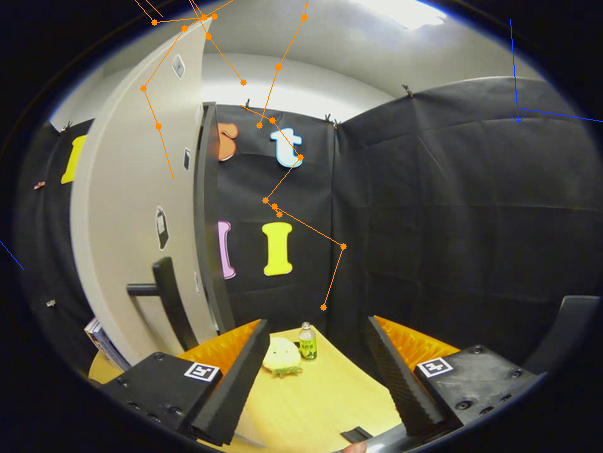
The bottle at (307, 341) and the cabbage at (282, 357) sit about 11.1 cm from each other.
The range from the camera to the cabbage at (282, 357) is 56.2 cm.
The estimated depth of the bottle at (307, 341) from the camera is 60.8 cm.
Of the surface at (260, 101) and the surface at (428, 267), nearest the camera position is the surface at (428, 267).
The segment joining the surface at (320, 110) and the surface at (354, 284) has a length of 122.4 cm.
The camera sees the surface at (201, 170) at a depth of 36.0 cm.
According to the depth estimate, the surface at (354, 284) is 103.9 cm from the camera.
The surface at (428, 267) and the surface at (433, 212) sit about 24.0 cm from each other.
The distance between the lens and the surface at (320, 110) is 112.2 cm.
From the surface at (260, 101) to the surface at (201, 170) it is 90.7 cm.
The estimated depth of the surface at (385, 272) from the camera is 85.9 cm.
